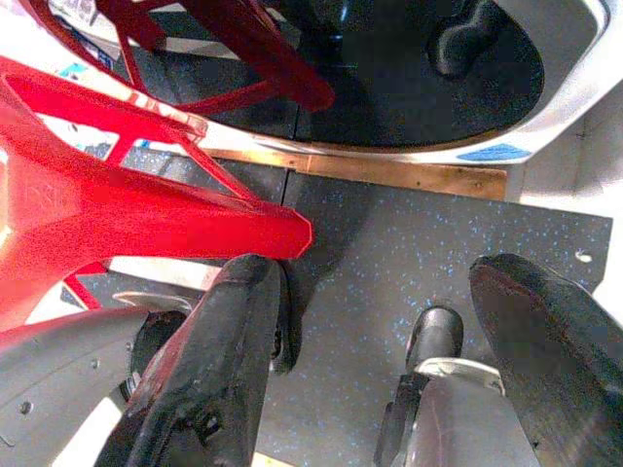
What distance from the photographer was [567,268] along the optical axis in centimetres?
55.3

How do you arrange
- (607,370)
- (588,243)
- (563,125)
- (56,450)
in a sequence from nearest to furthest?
1. (607,370)
2. (56,450)
3. (563,125)
4. (588,243)

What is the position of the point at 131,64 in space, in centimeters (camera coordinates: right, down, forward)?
(-23.6, -21.4, 51.0)

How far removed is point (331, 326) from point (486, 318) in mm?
558

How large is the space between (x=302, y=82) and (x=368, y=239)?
260 mm

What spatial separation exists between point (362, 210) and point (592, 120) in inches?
15.81

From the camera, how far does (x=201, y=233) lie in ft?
1.457

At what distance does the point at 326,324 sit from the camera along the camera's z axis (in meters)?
0.637

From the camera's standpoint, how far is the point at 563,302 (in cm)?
6.8

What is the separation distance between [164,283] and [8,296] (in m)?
0.456

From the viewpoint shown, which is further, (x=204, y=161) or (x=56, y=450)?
(x=204, y=161)

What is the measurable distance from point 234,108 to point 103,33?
180 mm

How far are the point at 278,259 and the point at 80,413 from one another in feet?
1.404

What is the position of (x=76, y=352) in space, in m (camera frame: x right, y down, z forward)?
(-0.149, 0.079, 0.246)

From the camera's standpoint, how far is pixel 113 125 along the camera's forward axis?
1.943ft

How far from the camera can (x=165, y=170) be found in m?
0.735

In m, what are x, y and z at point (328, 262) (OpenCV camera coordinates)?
(0.026, 0.055, 0.640)

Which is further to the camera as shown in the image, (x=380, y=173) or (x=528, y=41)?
(x=380, y=173)

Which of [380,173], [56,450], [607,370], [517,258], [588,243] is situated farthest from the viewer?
[380,173]

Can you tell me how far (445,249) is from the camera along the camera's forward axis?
0.594 metres

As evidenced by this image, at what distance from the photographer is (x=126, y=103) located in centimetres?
59.4

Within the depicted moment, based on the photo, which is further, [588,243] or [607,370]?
[588,243]

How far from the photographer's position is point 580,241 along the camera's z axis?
55.0 centimetres
